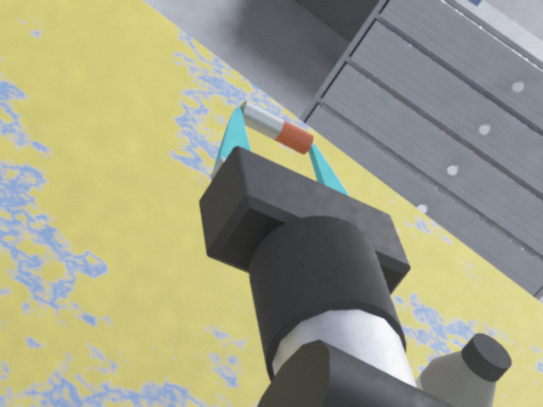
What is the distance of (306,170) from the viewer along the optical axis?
1.05 m

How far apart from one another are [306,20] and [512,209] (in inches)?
57.65

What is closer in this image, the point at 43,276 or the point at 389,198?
the point at 43,276

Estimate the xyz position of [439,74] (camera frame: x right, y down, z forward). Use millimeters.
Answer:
(395, -305, 2741)

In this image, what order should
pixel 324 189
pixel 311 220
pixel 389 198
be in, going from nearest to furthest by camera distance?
pixel 311 220 → pixel 324 189 → pixel 389 198

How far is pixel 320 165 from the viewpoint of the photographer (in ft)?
2.35

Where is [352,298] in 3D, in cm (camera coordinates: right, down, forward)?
(3.7, 4.3, 53.3)

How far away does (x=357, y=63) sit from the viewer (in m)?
2.79

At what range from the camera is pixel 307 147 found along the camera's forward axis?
2.404ft

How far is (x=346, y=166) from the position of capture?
1101 mm

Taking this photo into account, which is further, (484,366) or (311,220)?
(484,366)

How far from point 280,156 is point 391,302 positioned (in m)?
0.50

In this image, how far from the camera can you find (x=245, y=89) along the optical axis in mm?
1113

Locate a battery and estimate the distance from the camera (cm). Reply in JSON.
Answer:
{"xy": [276, 128], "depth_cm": 72.5}

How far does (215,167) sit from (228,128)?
2.00 inches

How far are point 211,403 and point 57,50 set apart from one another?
37.9cm

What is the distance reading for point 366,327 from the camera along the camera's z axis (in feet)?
1.71

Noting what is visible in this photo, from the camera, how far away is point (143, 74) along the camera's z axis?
102.3cm
